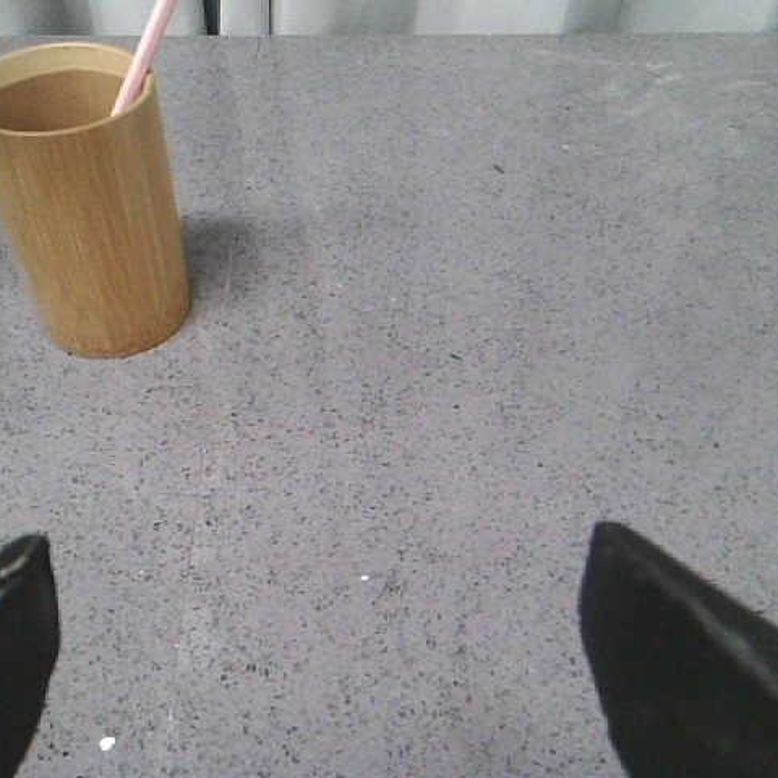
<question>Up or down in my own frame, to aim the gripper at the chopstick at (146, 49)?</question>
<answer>Move the gripper up.</answer>
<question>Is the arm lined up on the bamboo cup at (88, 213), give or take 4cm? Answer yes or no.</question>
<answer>No.</answer>
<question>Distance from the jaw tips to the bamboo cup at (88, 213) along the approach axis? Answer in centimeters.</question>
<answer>24cm.</answer>
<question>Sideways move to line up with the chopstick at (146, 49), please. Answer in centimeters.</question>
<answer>8cm to the left or so.</answer>
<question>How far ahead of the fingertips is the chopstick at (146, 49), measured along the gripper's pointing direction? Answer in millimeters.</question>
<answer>263mm in the pointing direction.</answer>
